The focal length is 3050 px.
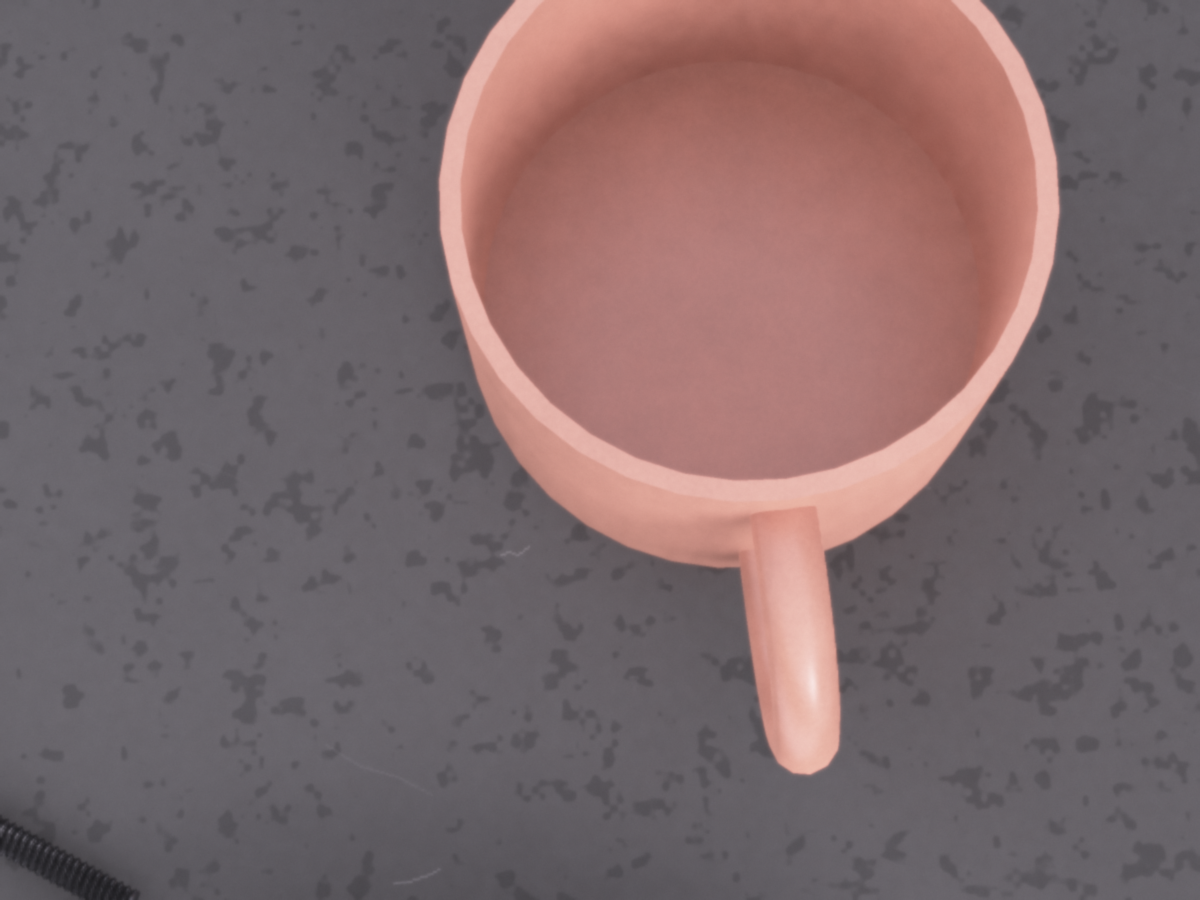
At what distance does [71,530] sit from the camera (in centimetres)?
50.5

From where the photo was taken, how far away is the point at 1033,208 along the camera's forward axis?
0.438 meters

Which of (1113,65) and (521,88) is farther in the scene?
(1113,65)

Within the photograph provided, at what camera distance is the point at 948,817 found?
0.496 m

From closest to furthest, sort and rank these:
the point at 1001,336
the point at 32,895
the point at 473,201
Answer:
the point at 1001,336 < the point at 473,201 < the point at 32,895

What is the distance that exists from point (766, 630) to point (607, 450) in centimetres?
3.6

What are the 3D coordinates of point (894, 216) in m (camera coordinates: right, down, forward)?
(0.049, -0.039, 0.508)

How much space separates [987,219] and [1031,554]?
0.057 meters

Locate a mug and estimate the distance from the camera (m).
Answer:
(747, 278), 0.507 m

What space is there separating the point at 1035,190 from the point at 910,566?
0.291 feet

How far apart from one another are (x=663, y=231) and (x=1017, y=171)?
7.7 cm

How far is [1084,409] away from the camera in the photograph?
0.507 m

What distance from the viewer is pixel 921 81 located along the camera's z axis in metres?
0.481

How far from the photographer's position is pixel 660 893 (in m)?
0.495

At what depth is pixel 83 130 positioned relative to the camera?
0.516 m

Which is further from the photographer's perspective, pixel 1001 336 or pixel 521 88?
pixel 521 88

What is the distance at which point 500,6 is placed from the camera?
519 millimetres

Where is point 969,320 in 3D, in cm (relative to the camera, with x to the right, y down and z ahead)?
(6.1, -2.1, 50.5)
